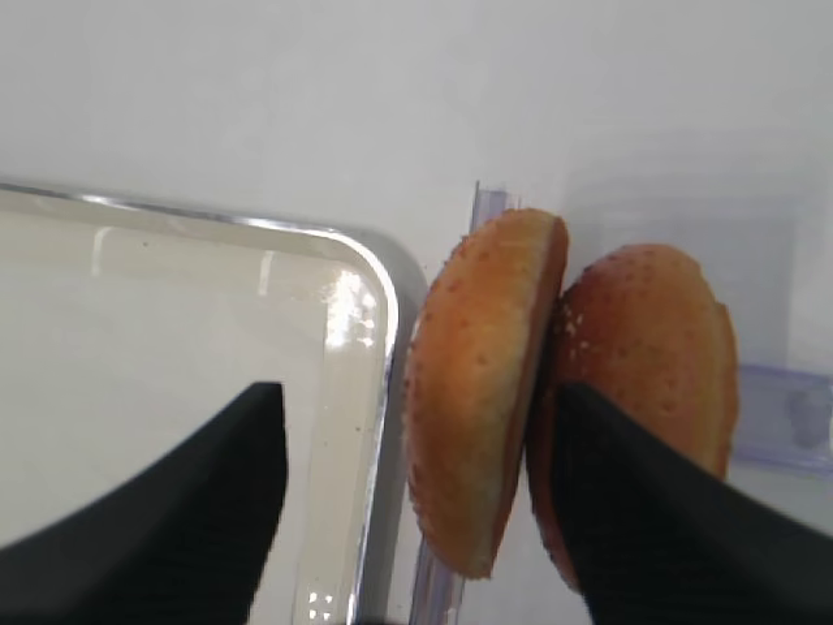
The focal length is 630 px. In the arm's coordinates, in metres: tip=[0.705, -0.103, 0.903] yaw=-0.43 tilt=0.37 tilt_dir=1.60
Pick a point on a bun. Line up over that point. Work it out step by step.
Bun: at (482, 326)
Going straight down, the gripper lands at: (424, 412)
Gap right in the picture ~ 0.012 m
Gap up in the picture ~ 0.018 m
Picture right, in the arm's axes = (cos(yaw), sin(yaw)) = (cos(-0.43), sin(-0.43)) = (0.909, -0.417)
Picture up, in the arm's axes = (-sin(yaw), cos(yaw)) = (0.417, 0.909)
Move = gap right * picture right + gap up * picture up = 0.012 * (0.909, -0.417) + 0.018 * (0.417, 0.909) = (0.018, 0.011) m
Goal = tip + move = (0.705, -0.103) + (0.018, 0.011) = (0.723, -0.092) m
Distance to move = sqrt(0.018**2 + 0.011**2) = 0.021 m
Lined up already (within 0.02 m)? 0.021 >= 0.02, so no
